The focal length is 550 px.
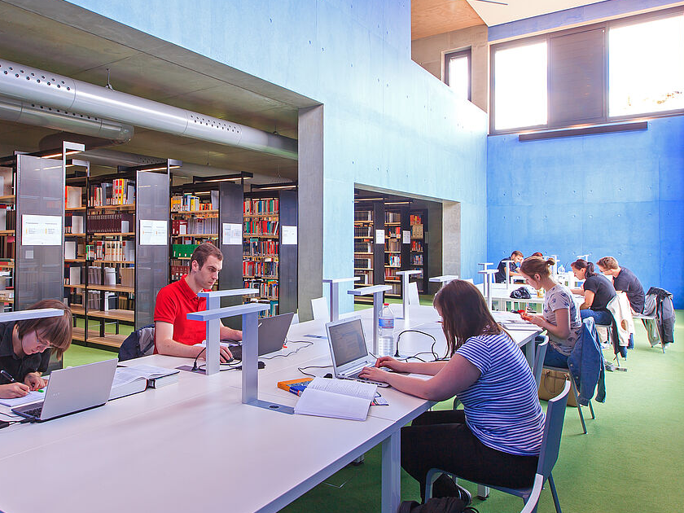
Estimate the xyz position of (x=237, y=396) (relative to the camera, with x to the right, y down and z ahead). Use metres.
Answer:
(-0.47, 0.61, 2.41)

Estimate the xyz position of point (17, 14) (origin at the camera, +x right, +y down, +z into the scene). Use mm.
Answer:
(-2546, -1903, 3983)

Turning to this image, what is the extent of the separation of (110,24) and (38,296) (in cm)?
302

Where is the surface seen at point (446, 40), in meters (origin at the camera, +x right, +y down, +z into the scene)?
(2.37, -5.04, 13.16)

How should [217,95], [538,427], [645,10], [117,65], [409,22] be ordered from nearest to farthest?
[538,427]
[117,65]
[217,95]
[409,22]
[645,10]

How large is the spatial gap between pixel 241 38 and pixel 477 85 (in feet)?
29.6

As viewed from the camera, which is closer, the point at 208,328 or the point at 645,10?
the point at 208,328

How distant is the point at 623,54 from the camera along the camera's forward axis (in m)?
12.1

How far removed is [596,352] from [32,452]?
11.4ft

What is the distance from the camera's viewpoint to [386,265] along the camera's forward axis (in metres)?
14.0

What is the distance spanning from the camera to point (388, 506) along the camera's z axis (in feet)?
6.71

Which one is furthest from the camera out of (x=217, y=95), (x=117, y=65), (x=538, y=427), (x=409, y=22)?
(x=409, y=22)

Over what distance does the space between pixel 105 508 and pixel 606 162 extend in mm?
12782

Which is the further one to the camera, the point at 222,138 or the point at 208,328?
the point at 222,138

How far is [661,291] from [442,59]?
8058mm

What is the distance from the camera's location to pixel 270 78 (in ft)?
18.4

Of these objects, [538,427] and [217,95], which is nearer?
[538,427]

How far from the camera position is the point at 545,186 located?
1282cm

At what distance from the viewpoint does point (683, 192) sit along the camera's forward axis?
11.8 meters

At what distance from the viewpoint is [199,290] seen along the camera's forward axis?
12.1 ft

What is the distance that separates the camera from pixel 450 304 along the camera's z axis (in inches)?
101

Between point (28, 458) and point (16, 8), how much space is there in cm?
372

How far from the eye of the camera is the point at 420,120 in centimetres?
950
